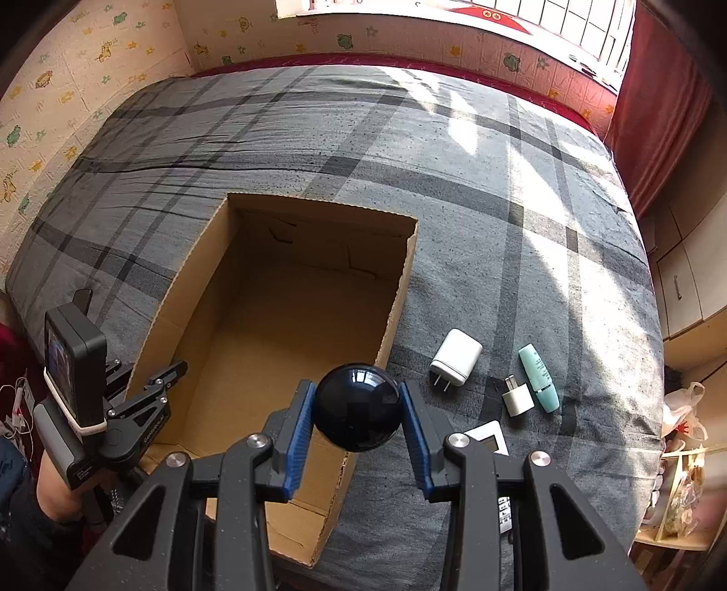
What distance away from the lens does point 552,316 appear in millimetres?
319

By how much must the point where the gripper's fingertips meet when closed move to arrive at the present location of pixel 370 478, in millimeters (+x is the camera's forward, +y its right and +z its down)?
(127, 11, 133)

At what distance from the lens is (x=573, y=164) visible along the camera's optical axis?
0.447 meters

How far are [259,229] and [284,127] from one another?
1.235ft

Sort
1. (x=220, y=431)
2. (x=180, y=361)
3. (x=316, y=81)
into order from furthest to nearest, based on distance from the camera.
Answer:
(x=316, y=81)
(x=220, y=431)
(x=180, y=361)

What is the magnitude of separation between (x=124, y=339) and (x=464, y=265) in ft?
1.710

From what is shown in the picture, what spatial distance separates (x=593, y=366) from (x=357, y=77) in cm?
86.2

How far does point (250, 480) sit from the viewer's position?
0.197 ft

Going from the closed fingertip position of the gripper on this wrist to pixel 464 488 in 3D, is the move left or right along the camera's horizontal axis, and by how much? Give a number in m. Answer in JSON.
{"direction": "right", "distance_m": 0.026}

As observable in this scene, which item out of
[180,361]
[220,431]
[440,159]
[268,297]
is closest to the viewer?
[180,361]

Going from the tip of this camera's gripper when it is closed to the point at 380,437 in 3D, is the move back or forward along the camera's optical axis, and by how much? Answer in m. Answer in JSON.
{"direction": "back", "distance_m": 0.027}

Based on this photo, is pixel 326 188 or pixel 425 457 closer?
pixel 425 457

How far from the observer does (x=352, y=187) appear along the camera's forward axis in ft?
1.360

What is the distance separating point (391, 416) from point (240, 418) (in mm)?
248

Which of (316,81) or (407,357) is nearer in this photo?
(407,357)

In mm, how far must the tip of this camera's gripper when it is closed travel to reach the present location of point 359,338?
191

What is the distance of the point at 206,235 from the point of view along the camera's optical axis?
0.849 feet

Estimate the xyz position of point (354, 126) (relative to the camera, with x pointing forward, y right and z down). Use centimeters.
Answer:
(49.2, -0.8, -39.8)

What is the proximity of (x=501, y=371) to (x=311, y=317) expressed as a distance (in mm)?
237

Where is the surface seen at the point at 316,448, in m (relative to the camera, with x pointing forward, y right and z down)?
(0.272, -0.045, 0.141)

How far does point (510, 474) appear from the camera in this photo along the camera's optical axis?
0.213 ft

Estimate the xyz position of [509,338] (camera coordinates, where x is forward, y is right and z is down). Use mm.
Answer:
(311, 187, 28)

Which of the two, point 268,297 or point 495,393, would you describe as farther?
point 268,297

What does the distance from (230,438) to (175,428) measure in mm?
75

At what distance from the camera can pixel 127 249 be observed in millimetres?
399

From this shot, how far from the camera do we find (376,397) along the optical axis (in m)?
0.103

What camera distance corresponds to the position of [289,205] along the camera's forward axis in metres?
0.270
